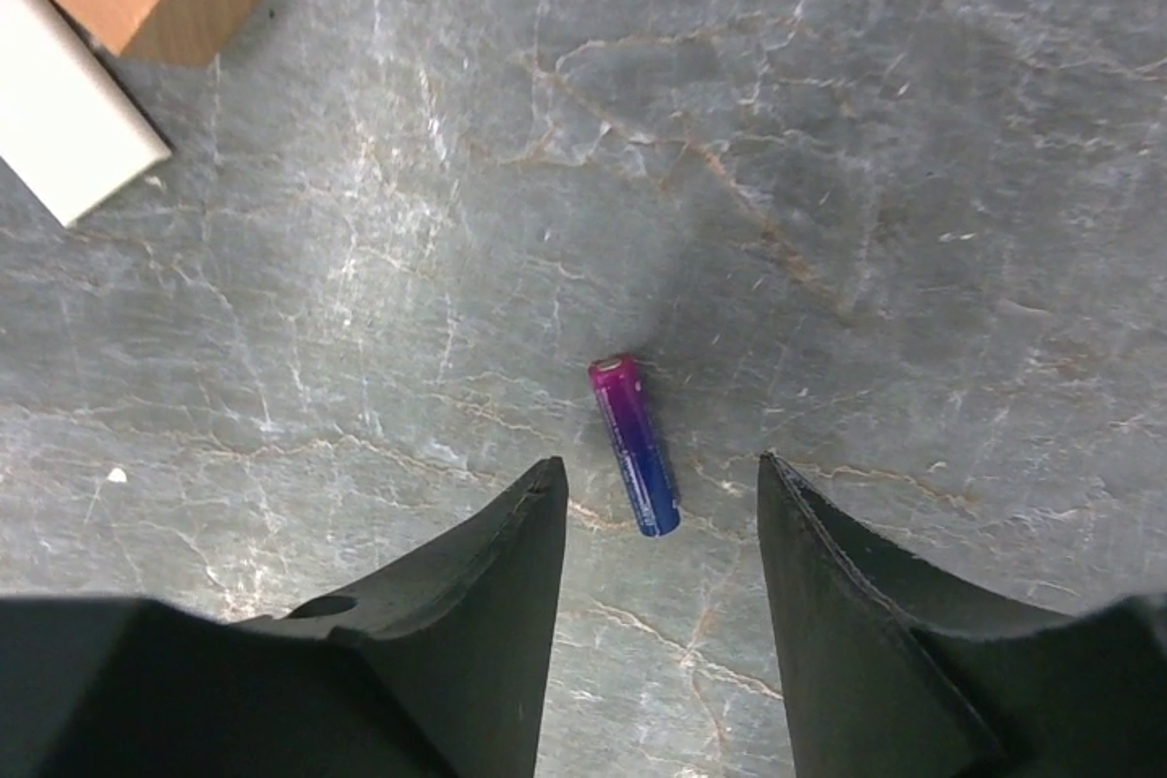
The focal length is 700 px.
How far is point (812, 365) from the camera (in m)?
0.162
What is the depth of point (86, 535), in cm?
17.5
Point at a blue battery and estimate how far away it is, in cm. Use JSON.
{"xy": [634, 444], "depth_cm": 15.9}
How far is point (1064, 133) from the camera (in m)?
0.144
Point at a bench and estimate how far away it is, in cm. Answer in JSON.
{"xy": [1038, 243], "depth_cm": 15.2}
